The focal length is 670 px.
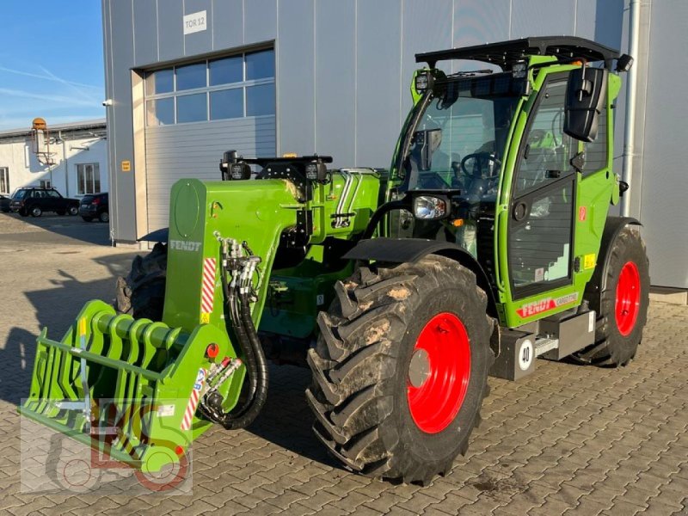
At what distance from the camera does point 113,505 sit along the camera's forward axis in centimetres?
371

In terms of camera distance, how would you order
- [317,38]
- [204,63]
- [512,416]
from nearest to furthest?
[512,416], [317,38], [204,63]

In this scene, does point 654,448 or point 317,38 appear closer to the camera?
point 654,448

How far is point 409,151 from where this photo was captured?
5.16 m

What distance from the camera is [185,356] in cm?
368

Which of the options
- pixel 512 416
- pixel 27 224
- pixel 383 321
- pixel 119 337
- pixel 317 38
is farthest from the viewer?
pixel 27 224

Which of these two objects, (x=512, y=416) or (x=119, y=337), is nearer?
(x=119, y=337)

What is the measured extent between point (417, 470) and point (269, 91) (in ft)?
38.6

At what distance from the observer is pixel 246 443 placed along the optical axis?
180 inches

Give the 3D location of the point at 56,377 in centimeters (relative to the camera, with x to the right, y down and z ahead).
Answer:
(-185, 77, 430)

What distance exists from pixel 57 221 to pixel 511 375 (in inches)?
1242

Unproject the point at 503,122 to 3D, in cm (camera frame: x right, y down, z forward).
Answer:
(114, -97, 477)

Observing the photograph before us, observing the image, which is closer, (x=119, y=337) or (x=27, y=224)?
(x=119, y=337)

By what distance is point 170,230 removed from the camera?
14.4 ft

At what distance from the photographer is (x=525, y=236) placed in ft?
15.8

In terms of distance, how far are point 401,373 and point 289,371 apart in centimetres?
273

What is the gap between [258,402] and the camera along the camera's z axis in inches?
154

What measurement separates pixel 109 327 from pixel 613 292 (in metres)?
4.20

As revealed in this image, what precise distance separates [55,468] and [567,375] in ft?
14.2

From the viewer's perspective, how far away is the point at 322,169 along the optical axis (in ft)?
14.8

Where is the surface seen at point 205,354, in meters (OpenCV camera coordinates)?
(-0.80, 0.56, 3.87)

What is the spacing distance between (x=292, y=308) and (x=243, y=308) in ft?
2.65

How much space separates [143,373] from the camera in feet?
12.2
